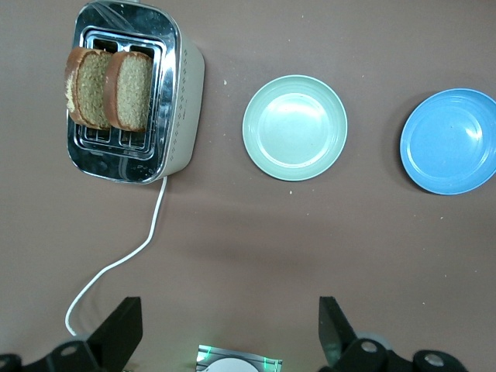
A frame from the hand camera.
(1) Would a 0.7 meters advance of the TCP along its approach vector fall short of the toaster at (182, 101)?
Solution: No
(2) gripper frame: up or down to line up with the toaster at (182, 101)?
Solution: Up
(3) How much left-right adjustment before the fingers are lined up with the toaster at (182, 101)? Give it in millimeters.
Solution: Left by 94 millimeters
